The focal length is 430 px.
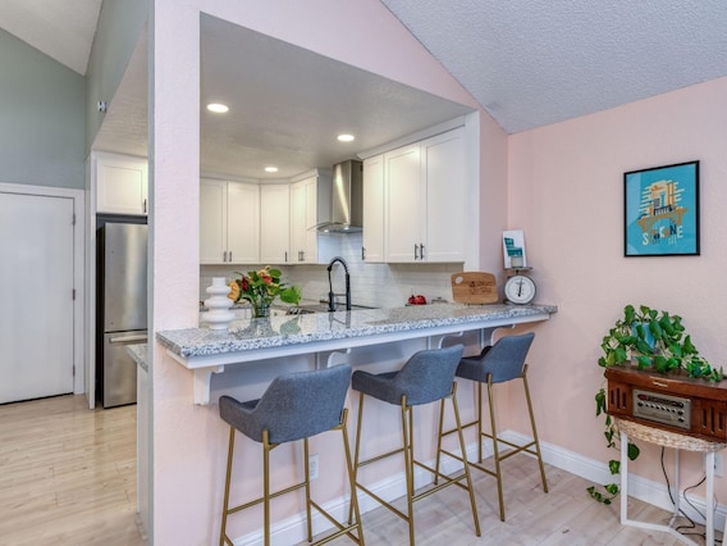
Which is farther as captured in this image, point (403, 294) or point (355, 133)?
point (403, 294)

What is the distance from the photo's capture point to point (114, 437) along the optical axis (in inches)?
125

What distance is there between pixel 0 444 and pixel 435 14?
4061mm

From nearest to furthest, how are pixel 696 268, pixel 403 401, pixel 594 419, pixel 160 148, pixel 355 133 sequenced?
pixel 160 148 < pixel 403 401 < pixel 696 268 < pixel 594 419 < pixel 355 133

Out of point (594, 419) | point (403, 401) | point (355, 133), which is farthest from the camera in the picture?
point (355, 133)

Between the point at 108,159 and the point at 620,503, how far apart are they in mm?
4560

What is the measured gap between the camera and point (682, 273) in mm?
2277

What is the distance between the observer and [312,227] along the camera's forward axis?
4.49 metres

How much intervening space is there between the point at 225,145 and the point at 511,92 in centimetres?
225

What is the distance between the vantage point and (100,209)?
3.77 metres

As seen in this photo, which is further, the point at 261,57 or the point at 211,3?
the point at 261,57

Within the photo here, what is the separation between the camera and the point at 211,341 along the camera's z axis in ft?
4.65

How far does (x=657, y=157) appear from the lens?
2362mm

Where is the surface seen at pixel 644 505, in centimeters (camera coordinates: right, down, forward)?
(153, 127, 238)

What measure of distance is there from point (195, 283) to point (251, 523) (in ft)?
3.61

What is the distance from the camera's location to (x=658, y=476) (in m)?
2.38

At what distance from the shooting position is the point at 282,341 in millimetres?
1541

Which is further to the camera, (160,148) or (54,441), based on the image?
(54,441)

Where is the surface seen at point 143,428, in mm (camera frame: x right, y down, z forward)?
(-1079, 763, 2060)

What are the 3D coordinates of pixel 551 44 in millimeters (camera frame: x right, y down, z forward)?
(965, -1179, 2239)

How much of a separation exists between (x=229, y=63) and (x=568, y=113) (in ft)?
6.62

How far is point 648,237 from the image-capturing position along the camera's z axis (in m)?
2.38

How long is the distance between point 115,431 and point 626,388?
351 cm
